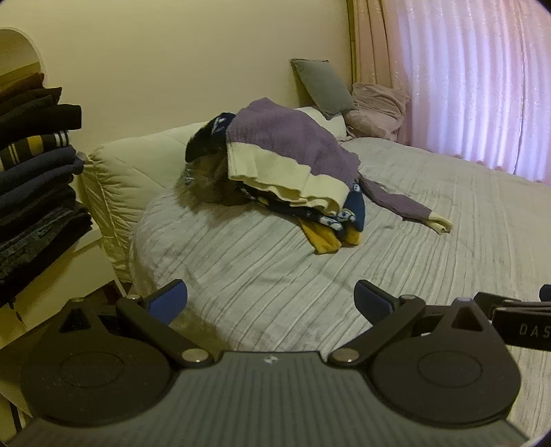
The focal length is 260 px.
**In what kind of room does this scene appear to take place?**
A bedroom.

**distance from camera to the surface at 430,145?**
Roughly 1.705 m.

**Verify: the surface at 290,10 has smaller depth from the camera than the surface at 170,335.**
No

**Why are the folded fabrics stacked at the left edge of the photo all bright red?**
They are mostly dark, not bright red.

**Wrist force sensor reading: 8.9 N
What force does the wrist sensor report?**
The wrist sensor reports a force of 8.9 N.

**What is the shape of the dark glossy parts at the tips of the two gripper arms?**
Each dark glossy part is roughly rectangular with rounded corners.

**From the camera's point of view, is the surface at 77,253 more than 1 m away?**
No

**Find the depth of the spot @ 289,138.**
Roughly 0.571 m.

